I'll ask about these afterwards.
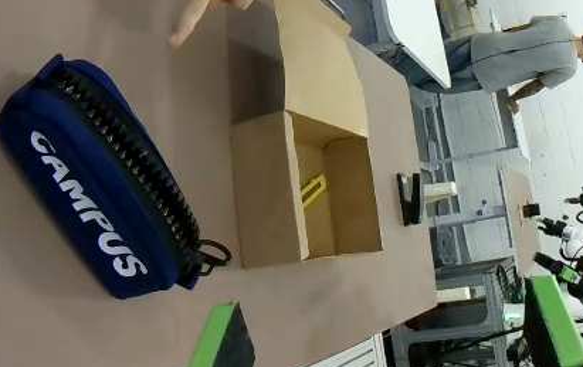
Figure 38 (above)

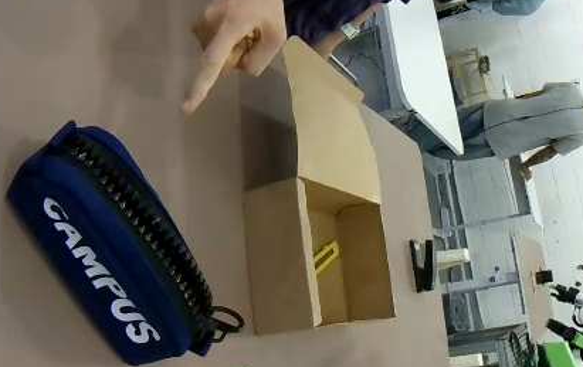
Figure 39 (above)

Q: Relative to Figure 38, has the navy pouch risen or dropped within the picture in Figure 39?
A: Dropped.
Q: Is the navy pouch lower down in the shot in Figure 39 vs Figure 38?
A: Yes.
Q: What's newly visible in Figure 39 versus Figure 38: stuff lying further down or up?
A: Up.
